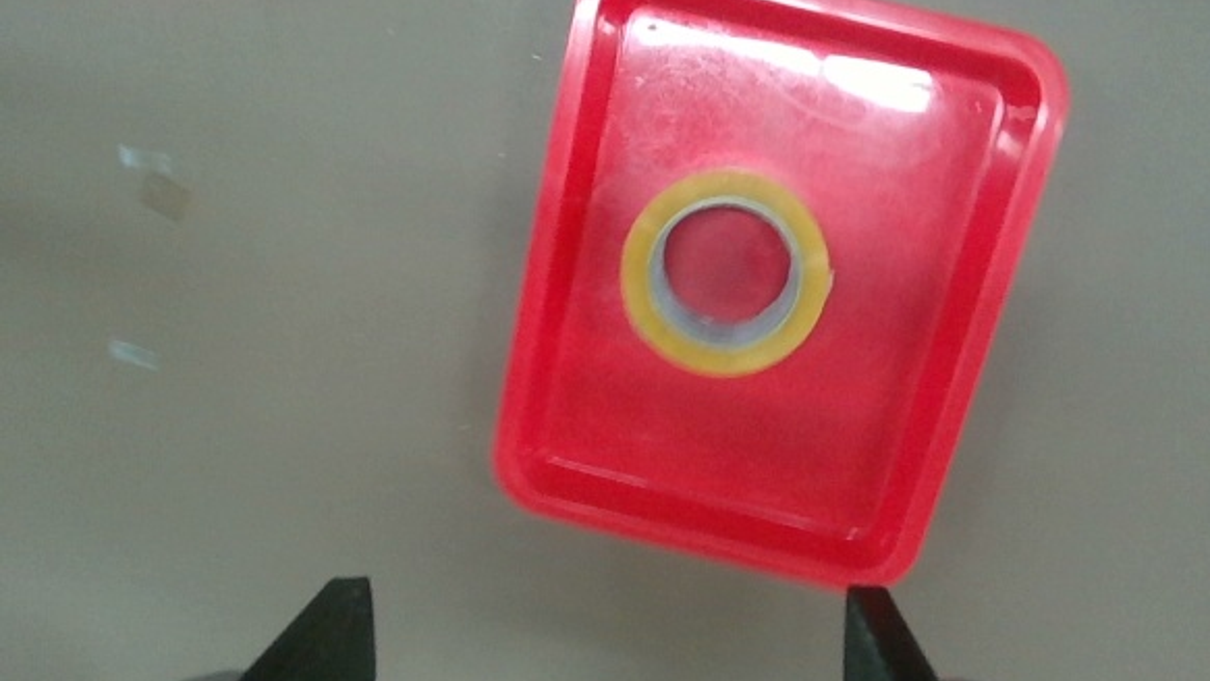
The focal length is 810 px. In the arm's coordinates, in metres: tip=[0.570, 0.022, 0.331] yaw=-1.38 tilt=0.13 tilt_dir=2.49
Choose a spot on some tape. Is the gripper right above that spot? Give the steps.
Tape: pixel (698, 343)
Going straight down, the gripper lands at: (698, 299)
Gap right in the image: about 0.001 m
Gap up in the image: about -0.022 m
Image right, in the arm's axes = (cos(yaw), sin(yaw)) = (cos(-1.38), sin(-1.38)) = (0.190, -0.982)
Image up, in the arm's axes = (-sin(yaw), cos(yaw)) = (0.982, 0.190)
Move = gap right * image right + gap up * image up = 0.001 * (0.190, -0.982) + (-0.022) * (0.982, 0.190) = (-0.021, -0.005) m
Target = tip + move = (0.570, 0.022) + (-0.021, -0.005) = (0.549, 0.017) m
Distance to move = sqrt((-0.021)^2 + (-0.005)^2) = 0.022 m
Lined up (within 0.02 m)? 0.022 >= 0.02, so no
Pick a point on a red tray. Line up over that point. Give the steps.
Red tray: pixel (758, 129)
Going straight down, the gripper lands at: (698, 299)
Gap right in the image: about 0.035 m
Gap up in the image: about 0.100 m
Image right, in the arm's axes = (cos(yaw), sin(yaw)) = (cos(-1.38), sin(-1.38)) = (0.190, -0.982)
Image up, in the arm's axes = (-sin(yaw), cos(yaw)) = (0.982, 0.190)
Move = gap right * image right + gap up * image up = 0.035 * (0.190, -0.982) + 0.100 * (0.982, 0.190) = (0.105, -0.015) m
Target = tip + move = (0.570, 0.022) + (0.105, -0.015) = (0.675, 0.007) m
Distance to move = sqrt(0.105^2 + (-0.015)^2) = 0.106 m
Lined up already (within 0.02 m)? 0.106 >= 0.02, so no
